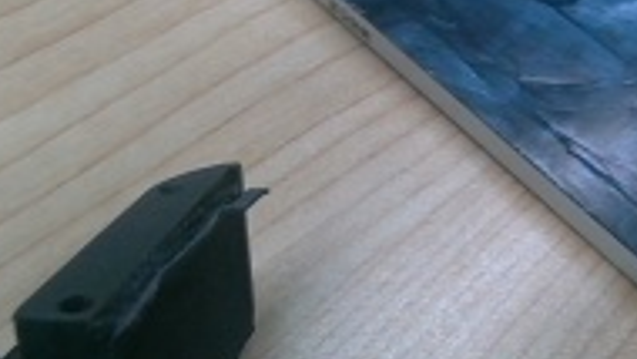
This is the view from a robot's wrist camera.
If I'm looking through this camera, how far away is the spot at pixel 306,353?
4.3 in
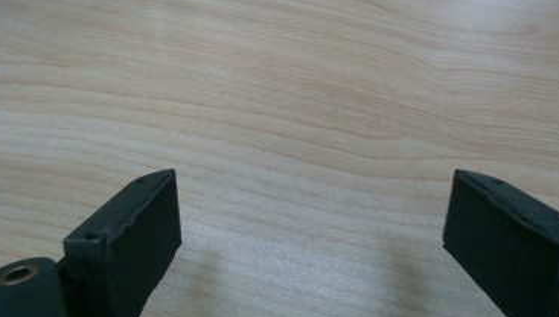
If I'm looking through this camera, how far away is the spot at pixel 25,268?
2.4 in
